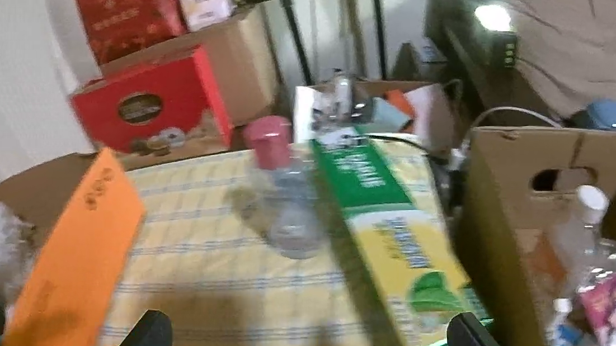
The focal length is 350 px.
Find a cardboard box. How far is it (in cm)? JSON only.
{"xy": [83, 205], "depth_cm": 26.1}
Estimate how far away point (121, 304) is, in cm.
28.4
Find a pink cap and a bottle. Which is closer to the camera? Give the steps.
Pink cap: pixel (267, 134), depth ≈ 21.2 cm
Bottle: pixel (282, 180), depth ≈ 23.4 cm
Compare the depths: 21.2 < 23.4
Closer: pink cap
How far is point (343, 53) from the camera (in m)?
1.054
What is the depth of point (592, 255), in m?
0.215
